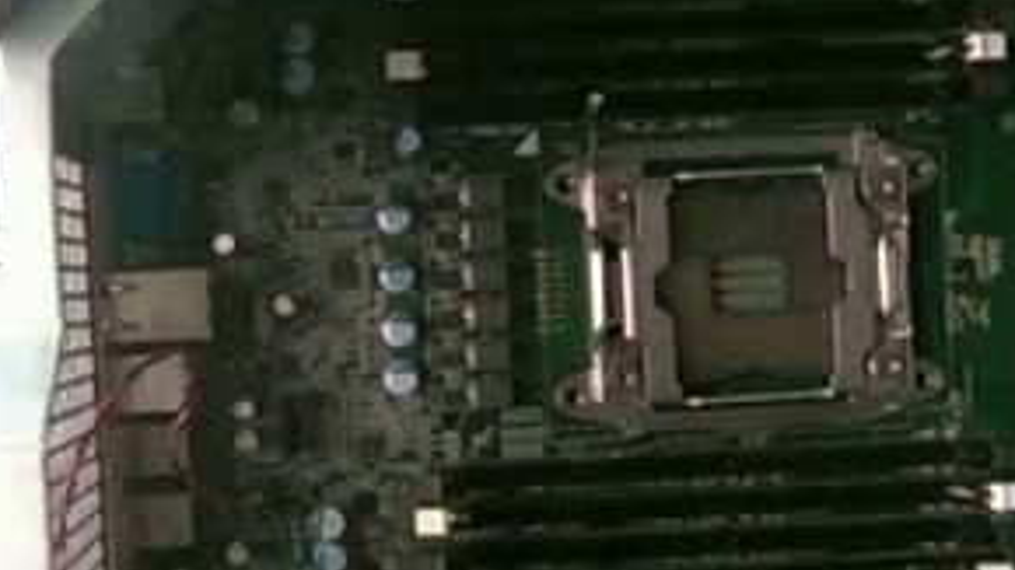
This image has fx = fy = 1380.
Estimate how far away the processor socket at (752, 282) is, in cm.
36.0
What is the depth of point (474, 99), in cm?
35.6
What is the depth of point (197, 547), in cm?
35.4
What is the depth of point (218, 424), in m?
0.354
